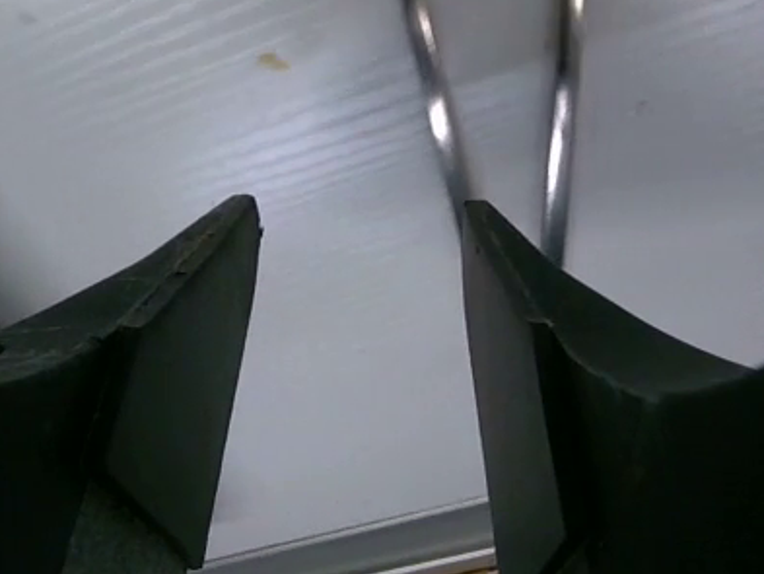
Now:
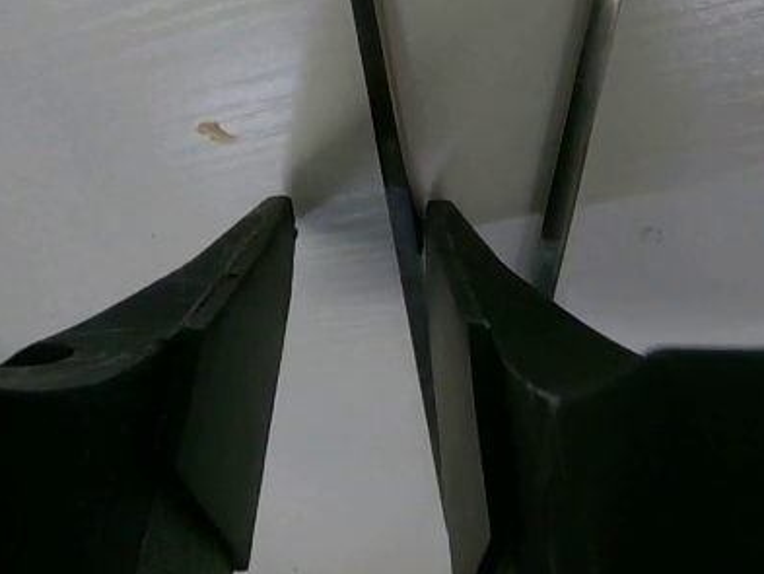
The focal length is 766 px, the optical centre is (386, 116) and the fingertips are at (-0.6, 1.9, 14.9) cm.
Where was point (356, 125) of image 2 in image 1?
[393, 42]
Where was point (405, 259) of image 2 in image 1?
[446, 161]
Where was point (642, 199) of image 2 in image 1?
[631, 74]
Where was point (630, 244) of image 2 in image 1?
[627, 117]
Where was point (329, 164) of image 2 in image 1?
[371, 79]
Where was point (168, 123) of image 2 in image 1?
[231, 57]
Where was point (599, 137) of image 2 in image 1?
[591, 27]
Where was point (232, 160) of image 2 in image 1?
[288, 85]
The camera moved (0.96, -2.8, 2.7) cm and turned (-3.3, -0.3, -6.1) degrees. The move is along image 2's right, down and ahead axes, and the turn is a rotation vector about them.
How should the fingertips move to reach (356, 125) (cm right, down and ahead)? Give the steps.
Match in image 1: (393, 42)
Lens distortion: small
Corrected for the turn = (393, 42) rotated by (3.3, 0.3, 6.1) degrees = (407, -1)
Shift in y = -1 - 125 = -126 px
Pixels from centre = -1 - 116 = -117 px
Depth = (focal length × move down - pixels from centre × move ahead) / shift = (766 × (-2.8) - (-117) × 2.7) / (-126) = (-2144.8 - (-315.9)) / (-126) = -1828.9 / (-126) = 14.5 cm
Right of the camera = (x - centre x) × depth / focal length = (356 - 386) × 14.5 / 766 = -0.6 cm
Down from the camera = (y - centre y) × depth / focal length = (125 - 116) × 14.5 / 766 = 0.2 cm
Offset = (right, down, depth) - fingertips = (-0.6, 0.2, 14.5) - (-0.6, 1.9, 14.9) = (0.0, -1.7, -0.4) cm
If I closed now, would that point be between the fingertips? maybe
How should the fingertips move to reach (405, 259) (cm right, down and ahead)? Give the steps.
Match in image 1: (446, 161)
Lens distortion: small
Corrected for the turn = (446, 161) rotated by (3.3, 0.3, 6.1) degrees = (447, 123)
Shift in y = 123 - 259 = -136 px
Pixels from centre = 123 - 116 = 7 px
Depth = (focal length × move down - pixels from centre × move ahead) / shift = (766 × (-2.8) - 7 × 2.7) / (-136) = (-2144.8 - 18.9) / (-136) = -2163.7 / (-136) = 15.9 cm
Right of the camera = (x - centre x) × depth / focal length = (405 - 386) × 15.9 / 766 = 0.4 cm
Down from the camera = (y - centre y) × depth / focal length = (259 - 116) × 15.9 / 766 = 3.0 cm
Offset = (right, down, depth) - fingertips = (0.4, 3.0, 15.9) - (-0.6, 1.9, 14.9) = (1.0, 1.1, 1.0) cm
If I closed now, would that point be between the fingertips? maybe
